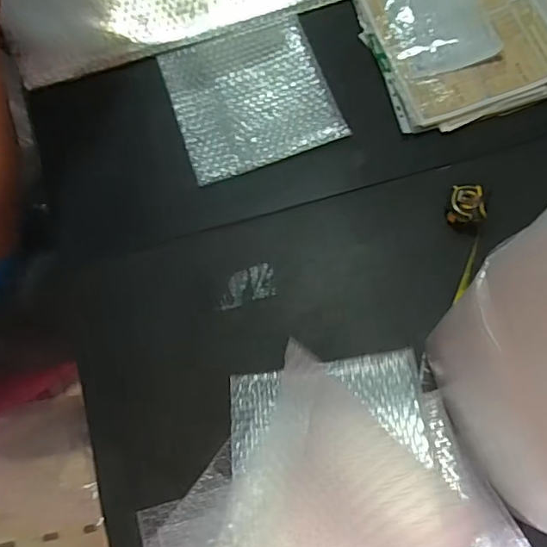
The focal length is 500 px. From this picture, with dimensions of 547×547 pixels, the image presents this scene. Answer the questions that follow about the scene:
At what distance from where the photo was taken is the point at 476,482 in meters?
0.53

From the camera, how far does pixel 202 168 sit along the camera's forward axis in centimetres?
75.4

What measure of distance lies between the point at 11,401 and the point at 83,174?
46.5 centimetres

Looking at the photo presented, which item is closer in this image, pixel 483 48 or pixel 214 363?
pixel 214 363

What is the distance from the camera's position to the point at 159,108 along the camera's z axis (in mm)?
820

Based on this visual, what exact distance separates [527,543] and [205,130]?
2.266 feet

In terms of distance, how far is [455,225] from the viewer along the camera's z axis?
2.196 feet

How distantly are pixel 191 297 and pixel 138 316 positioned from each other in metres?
0.07

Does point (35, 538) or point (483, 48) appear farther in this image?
point (35, 538)

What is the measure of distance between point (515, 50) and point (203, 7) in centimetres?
49.2

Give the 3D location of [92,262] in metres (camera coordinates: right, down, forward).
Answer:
(-0.243, -0.011, 0.724)

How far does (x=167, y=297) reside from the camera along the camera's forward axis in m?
0.70

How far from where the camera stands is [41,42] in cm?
82.3

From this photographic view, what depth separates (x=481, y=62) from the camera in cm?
74.7

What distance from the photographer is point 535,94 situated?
2.364 ft

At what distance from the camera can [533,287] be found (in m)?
0.32

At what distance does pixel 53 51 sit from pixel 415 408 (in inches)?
29.10

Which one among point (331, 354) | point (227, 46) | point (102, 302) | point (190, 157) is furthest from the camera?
point (227, 46)

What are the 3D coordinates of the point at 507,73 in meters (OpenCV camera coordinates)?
(0.347, -0.292, 0.728)

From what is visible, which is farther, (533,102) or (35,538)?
(35,538)

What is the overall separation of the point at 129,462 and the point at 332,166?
48.5cm

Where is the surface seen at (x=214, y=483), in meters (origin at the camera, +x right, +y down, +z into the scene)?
(-0.070, 0.257, 0.598)

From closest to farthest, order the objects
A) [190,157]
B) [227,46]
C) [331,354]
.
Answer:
[331,354] < [190,157] < [227,46]
